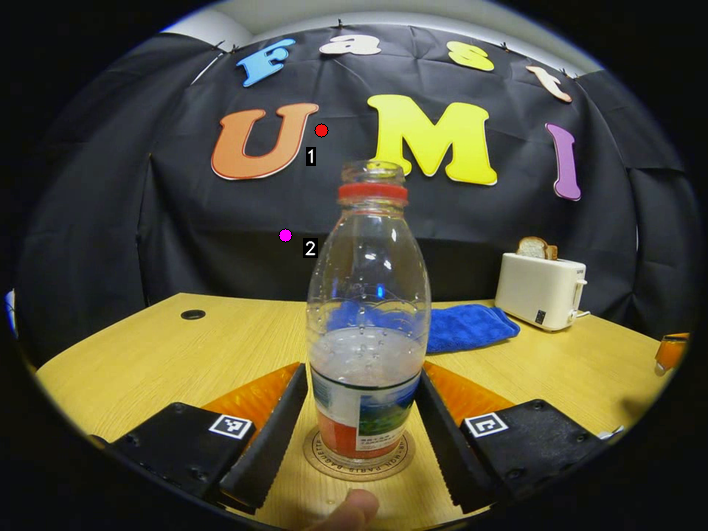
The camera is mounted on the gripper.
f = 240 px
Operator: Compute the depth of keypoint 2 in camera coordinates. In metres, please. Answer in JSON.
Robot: {"value_m": 0.487}
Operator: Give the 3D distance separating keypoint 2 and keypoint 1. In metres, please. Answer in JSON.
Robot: {"value_m": 0.307}
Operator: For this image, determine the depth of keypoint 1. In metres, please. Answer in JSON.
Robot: {"value_m": 0.479}
